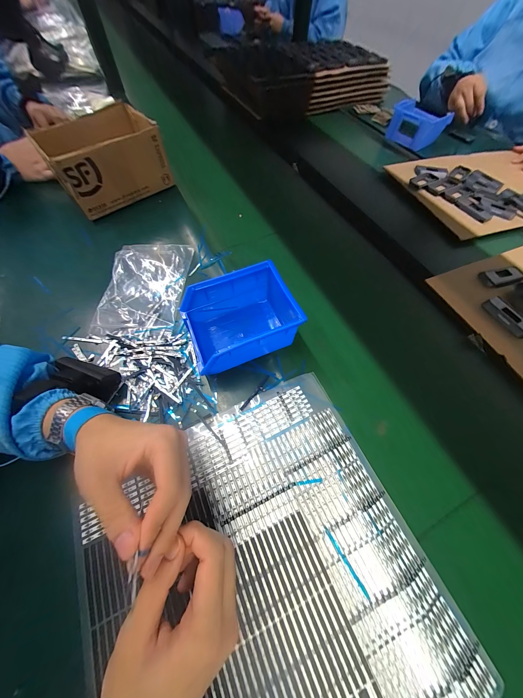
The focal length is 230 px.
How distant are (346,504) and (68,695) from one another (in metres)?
0.29

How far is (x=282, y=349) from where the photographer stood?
0.33 metres

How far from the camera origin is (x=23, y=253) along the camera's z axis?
1.399 feet

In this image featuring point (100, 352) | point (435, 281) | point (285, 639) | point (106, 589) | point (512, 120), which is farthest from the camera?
point (512, 120)

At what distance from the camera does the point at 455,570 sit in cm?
23.0

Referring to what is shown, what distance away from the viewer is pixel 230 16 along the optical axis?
1334 mm

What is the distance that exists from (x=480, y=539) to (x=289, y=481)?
215 millimetres

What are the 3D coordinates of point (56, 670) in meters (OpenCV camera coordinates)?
(-0.178, 0.278, 0.198)

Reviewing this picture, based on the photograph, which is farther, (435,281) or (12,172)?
(12,172)

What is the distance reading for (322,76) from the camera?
0.71 meters

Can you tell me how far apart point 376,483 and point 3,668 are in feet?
1.23

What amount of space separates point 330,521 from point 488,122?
1.23 m

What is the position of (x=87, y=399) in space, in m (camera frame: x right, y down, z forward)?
(-0.187, 0.054, 0.246)

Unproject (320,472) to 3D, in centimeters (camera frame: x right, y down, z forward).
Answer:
(6.6, 13.7, 25.4)

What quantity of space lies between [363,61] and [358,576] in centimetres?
135.9

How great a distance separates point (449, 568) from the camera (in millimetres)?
229

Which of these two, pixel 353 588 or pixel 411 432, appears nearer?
pixel 353 588

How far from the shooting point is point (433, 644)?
19.3 cm

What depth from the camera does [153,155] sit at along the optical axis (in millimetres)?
450

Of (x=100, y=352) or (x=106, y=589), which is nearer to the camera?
(x=106, y=589)

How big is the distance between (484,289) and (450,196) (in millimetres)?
286

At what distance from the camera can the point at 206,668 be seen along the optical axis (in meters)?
0.14

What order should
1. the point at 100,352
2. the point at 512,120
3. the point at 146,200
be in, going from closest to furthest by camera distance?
1. the point at 100,352
2. the point at 146,200
3. the point at 512,120
